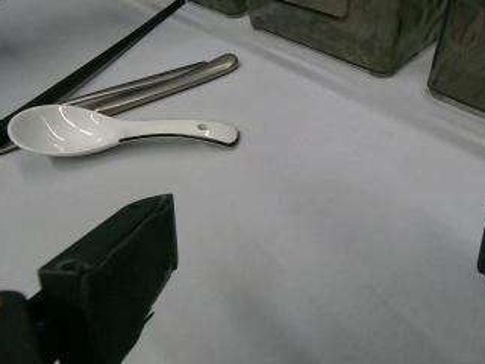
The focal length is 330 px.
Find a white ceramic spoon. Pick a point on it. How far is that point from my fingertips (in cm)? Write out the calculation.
Where the fingertips would meet: pixel (319, 207), depth ≈ 11.2 cm
White ceramic spoon: pixel (109, 129), depth ≈ 19.7 cm
Forward = object depth - fingertip depth = 19.7 - 11.2 = 8.5 cm
Right of the fingertips ≈ -11.9 cm
Down from the fingertips ≈ -4.1 cm
Distance = √(forward² + right² + down²) = √(8.5² + (-11.9)² + (-4.1)²) = 15.2 cm
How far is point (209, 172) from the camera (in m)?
0.182
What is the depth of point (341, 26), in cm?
22.2
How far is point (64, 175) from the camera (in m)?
0.193
